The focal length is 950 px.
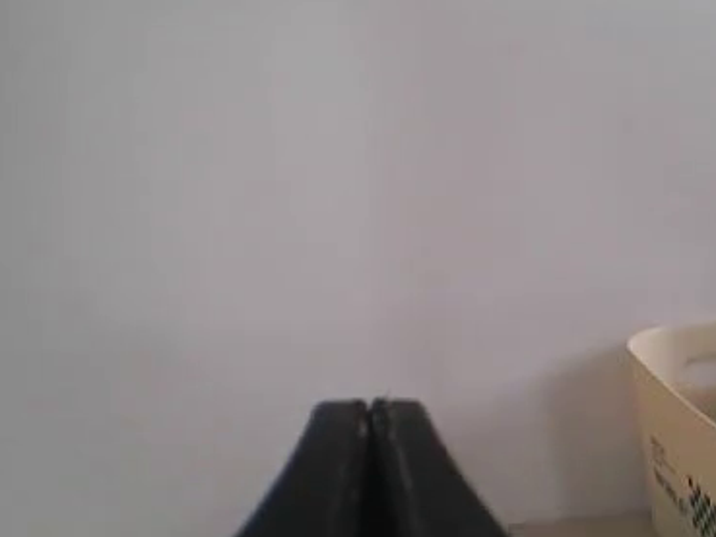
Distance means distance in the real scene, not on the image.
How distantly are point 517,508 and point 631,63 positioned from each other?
0.301m

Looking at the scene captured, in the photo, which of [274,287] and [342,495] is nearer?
[342,495]

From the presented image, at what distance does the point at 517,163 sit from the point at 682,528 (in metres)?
0.231

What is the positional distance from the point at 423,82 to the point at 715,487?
275mm

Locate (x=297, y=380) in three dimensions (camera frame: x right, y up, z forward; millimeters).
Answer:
(-39, -72, 617)

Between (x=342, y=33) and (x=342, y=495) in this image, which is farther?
(x=342, y=33)

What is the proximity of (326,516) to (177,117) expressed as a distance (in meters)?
0.505

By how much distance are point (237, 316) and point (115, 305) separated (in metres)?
0.076

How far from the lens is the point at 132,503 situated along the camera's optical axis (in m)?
0.634

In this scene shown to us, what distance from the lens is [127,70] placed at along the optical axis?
560mm

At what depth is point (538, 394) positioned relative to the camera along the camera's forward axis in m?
0.629

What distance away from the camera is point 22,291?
593 mm

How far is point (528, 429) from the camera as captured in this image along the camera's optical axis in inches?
25.00

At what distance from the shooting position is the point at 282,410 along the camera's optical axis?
62.2cm

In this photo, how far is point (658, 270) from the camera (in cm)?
61.1

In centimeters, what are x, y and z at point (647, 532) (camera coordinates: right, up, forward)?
(18.6, -16.9, 62.8)

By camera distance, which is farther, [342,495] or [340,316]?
[340,316]

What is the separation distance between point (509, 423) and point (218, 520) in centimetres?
20.1

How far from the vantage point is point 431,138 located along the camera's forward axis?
0.580 m

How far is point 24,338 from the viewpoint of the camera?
23.65 inches

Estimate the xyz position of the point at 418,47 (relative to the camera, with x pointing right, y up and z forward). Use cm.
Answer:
(3.6, 13.3, 56.5)
